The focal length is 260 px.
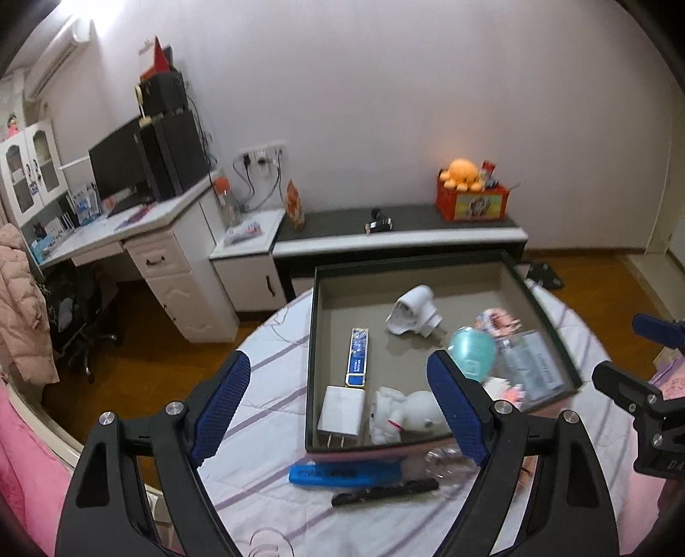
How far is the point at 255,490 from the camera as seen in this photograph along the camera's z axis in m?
0.186

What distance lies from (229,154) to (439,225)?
41.99 inches

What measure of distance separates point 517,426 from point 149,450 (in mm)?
112

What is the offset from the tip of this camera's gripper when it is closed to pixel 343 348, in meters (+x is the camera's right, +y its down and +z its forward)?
(0.009, 0.044, 0.179)

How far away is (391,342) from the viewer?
0.307m

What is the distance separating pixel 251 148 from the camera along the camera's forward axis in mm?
1118

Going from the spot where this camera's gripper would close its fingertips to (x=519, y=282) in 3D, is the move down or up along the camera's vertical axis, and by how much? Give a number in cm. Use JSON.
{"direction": "up", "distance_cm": 3.4}

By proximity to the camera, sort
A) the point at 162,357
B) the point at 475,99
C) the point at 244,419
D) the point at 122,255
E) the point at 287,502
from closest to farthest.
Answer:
the point at 287,502 → the point at 244,419 → the point at 475,99 → the point at 162,357 → the point at 122,255

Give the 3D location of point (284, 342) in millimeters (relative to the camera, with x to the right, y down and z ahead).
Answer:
(-67, 77, 330)

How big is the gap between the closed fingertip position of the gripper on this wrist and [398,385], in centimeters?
16.6

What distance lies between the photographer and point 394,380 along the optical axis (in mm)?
267

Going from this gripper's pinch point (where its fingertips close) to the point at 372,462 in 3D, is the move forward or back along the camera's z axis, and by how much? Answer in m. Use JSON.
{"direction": "forward", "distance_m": 0.064}

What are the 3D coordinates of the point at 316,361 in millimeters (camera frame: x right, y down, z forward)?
(-20, 82, 263)

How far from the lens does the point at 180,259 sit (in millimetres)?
899

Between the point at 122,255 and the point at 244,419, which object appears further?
the point at 122,255

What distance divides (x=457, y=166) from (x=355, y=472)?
45.91 inches

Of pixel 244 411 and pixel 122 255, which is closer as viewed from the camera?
pixel 244 411

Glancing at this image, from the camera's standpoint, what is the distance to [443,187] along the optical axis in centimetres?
111.8

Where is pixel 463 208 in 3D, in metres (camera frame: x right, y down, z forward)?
(0.577, -0.334, 1.071)

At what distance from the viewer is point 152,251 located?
2.833ft

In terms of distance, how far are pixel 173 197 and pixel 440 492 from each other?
1.230 meters

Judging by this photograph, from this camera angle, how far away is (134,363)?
117.2 centimetres

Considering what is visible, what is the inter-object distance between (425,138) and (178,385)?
169.4cm

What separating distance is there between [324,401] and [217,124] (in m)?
1.310

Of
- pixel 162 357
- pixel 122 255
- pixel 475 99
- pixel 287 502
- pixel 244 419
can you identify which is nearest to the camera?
pixel 287 502

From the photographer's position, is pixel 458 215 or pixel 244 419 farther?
pixel 458 215

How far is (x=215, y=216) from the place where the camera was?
44.96 inches
